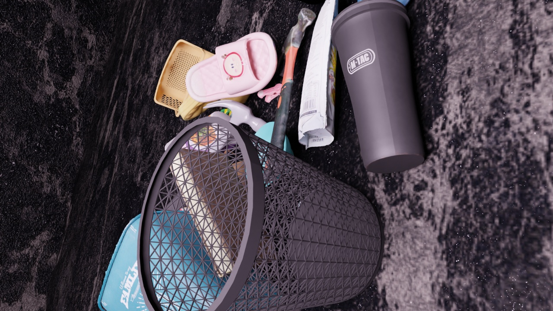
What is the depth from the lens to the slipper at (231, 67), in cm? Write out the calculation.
Edges: (186, 90), (276, 53)
Actual size across the view ~ 18.8 cm
Size in pixels = sqrt((276 - 186)**2 + (90 - 53)**2) = 97 px
Focal length ~ 400 px
Distance from the camera = focal length * actual size / size in pixels = 400 * 18.8 / 97 = 77.5 cm
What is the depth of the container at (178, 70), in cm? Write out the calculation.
Edges: (196, 45), (162, 105)
Actual size across the view ~ 18.6 cm
Size in pixels = sqrt((196 - 162)**2 + (105 - 45)**2) = 69 px
Distance from the camera = focal length * actual size / size in pixels = 400 * 18.6 / 69 = 107.8 cm
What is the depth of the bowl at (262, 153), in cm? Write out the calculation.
Edges: (267, 122), (279, 179)
Actual size across the view ~ 10.4 cm
Size in pixels = sqrt((279 - 267)**2 + (179 - 122)**2) = 58 px
Distance from the camera = focal length * actual size / size in pixels = 400 * 10.4 / 58 = 71.7 cm
